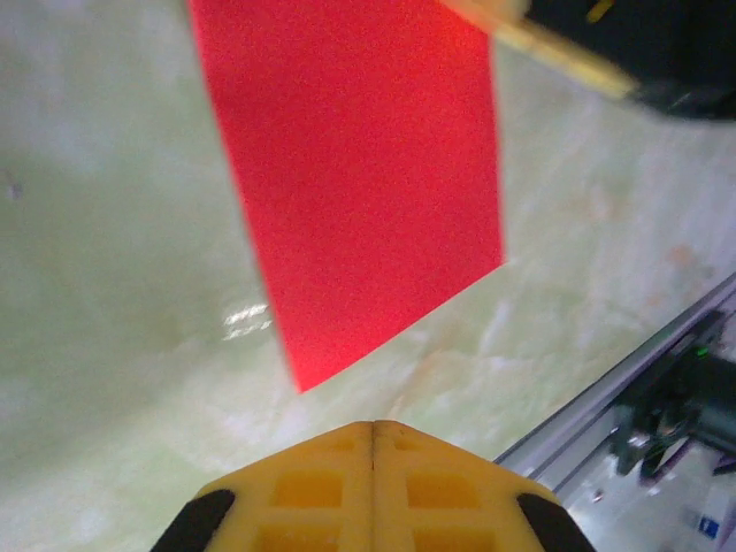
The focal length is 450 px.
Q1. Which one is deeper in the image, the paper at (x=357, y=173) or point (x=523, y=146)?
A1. Point (x=523, y=146).

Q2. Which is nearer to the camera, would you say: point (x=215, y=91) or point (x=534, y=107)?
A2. Point (x=215, y=91).

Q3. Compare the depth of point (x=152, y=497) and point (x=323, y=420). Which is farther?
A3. Point (x=323, y=420).

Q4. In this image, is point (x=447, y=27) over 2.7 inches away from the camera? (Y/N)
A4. Y.

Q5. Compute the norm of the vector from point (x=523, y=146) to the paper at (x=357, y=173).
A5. Approx. 3.2 inches.

